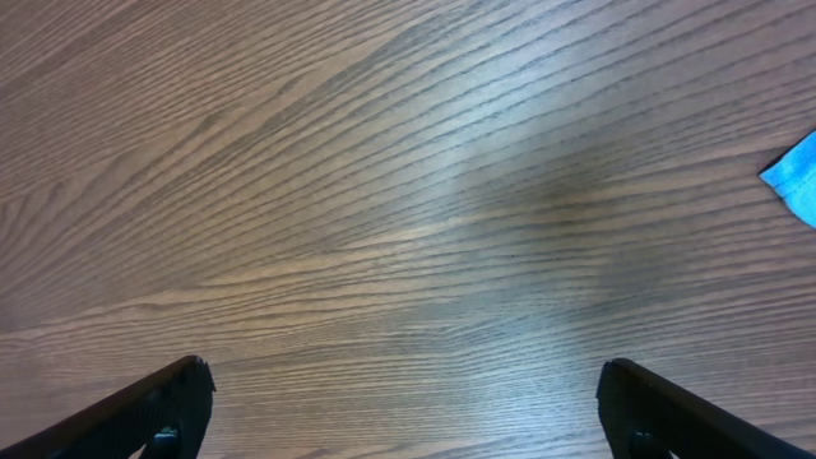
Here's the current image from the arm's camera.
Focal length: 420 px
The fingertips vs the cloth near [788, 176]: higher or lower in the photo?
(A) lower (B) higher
(A)
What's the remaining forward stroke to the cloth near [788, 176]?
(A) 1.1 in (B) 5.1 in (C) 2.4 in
(B)
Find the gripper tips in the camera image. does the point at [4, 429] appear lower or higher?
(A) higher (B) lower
(B)
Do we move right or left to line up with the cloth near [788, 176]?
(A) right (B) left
(A)
